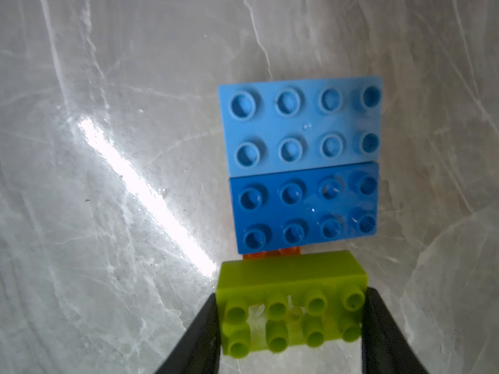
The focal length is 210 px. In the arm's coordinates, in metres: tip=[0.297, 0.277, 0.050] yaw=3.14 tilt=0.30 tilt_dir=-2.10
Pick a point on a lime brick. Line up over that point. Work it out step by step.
Lime brick: at (291, 275)
Where the gripper would land: (276, 306)
Error right in the image ≈ 0.005 m
Error up in the image ≈ 0.018 m
Image right, in the arm's axes = (cos(yaw), sin(yaw)) = (cos(3.14), sin(3.14)) = (-1.000, 0.002)
Image up, in the arm's axes = (-sin(yaw), cos(yaw)) = (-0.002, -1.000)
Move = error right × image right + error up × image up = 0.005 × (-1.000, 0.002) + 0.018 × (-0.002, -1.000) = (-0.005, -0.018) m
New position = tip + move = (0.297, 0.277) + (-0.005, -0.018) = (0.292, 0.259) m
Distance to move = √((-0.005)² + (-0.018)²) = 0.019 m
Lined up before moving (within 0.02 m)? 0.019 < 0.02, so yes
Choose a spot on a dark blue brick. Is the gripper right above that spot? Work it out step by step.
Dark blue brick: at (303, 207)
Where the gripper would land: (276, 306)
Error right in the image ≈ 0.011 m
Error up in the image ≈ 0.044 m
Image right, in the arm's axes = (cos(yaw), sin(yaw)) = (cos(3.14), sin(3.14)) = (-1.000, 0.002)
Image up, in the arm's axes = (-sin(yaw), cos(yaw)) = (-0.002, -1.000)
Move = error right × image right + error up × image up = 0.011 × (-1.000, 0.002) + 0.044 × (-0.002, -1.000) = (-0.011, -0.044) m
New position = tip + move = (0.297, 0.277) + (-0.011, -0.044) = (0.286, 0.233) m
Distance to move = √((-0.011)² + (-0.044)²) = 0.045 m
Lined up (within 0.02 m)? 0.045 ≥ 0.02, so no
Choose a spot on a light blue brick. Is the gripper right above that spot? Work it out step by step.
Light blue brick: at (300, 123)
Where the gripper would land: (276, 306)
Error right in the image ≈ 0.009 m
Error up in the image ≈ 0.075 m
Image right, in the arm's axes = (cos(yaw), sin(yaw)) = (cos(3.14), sin(3.14)) = (-1.000, 0.002)
Image up, in the arm's axes = (-sin(yaw), cos(yaw)) = (-0.002, -1.000)
Move = error right × image right + error up × image up = 0.009 × (-1.000, 0.002) + 0.075 × (-0.002, -1.000) = (-0.009, -0.075) m
New position = tip + move = (0.297, 0.277) + (-0.009, -0.075) = (0.288, 0.202) m
Distance to move = √((-0.009)² + (-0.075)²) = 0.076 m
Lined up (within 0.02 m)? 0.076 ≥ 0.02, so no
